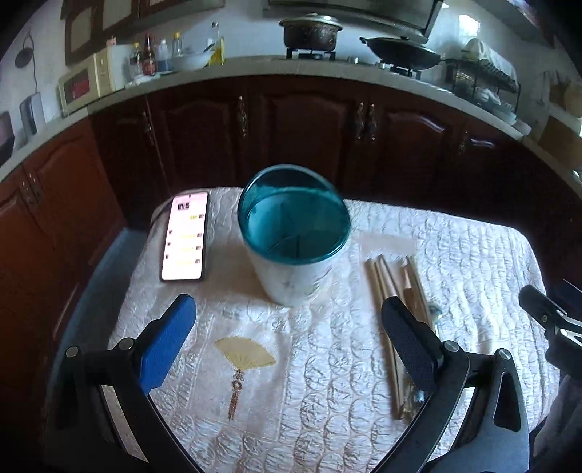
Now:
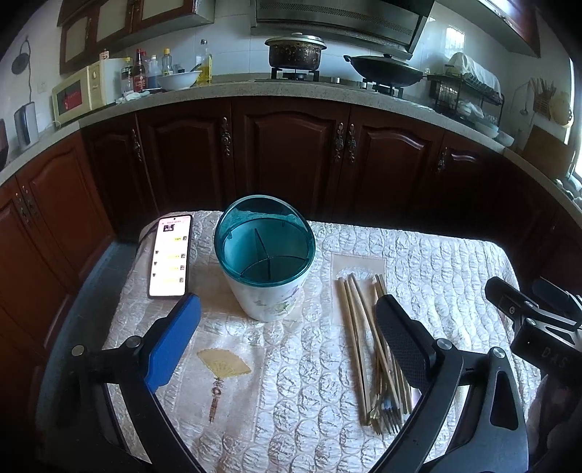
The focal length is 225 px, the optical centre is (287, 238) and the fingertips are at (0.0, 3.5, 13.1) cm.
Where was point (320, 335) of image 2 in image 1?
[351, 320]
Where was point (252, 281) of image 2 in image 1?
[282, 258]
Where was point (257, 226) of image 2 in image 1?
[284, 199]
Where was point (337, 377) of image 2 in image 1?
[369, 366]
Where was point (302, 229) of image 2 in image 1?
[334, 204]
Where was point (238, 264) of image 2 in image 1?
[265, 241]
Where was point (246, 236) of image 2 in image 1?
[272, 211]
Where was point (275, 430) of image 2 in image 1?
[302, 428]
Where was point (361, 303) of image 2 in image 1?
[393, 286]
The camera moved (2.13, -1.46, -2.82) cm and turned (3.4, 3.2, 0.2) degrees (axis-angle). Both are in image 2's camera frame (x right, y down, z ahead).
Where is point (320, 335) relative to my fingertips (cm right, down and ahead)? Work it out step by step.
Match in image 1: (351, 320)
Lens distortion: too large to triangulate
Depth by eye ≈ 29.5 cm
Right of the camera ≈ 4.6 cm
Down from the camera ≈ 13.7 cm
Offset = (right, down, depth) − fingertips = (4.6, 13.7, 29.5) − (0.0, 3.5, 13.1) = (4.6, 10.2, 16.4) cm
Would closing now pinch that exact spot? no
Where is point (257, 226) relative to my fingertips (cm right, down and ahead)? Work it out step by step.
Match in image 1: (284, 199)
Lens distortion: small
Corrected for the turn = (284, 199) rotated by (-3.4, -3.2, -0.2) degrees = (271, 213)
Disparity in x = 271 − 257 = 14 px
Pixels from centre = 271 − 287 = -16 px
Depth = (focal length × move right − pixels from centre × move ahead) / disparity = (225 × 2.13 − (-16) × (-2.82)) / 14 = (479.25 − 45.12) / 14 = 434.13 / 14 = 31.0 cm
Right of the camera = (x − centre x) × depth / focal length = (257 − 287) × 31.0 / 225 = -4.1 cm
Down from the camera = (y − centre y) × depth / focal length = (226 − 238) × 31.0 / 225 = -1.7 cm
Offset = (right, down, depth) − fingertips = (-4.1, -1.7, 31.0) − (0.0, 3.5, 13.1) = (-4.1, -5.2, 17.9) cm
Would closing now pinch that exact spot? no
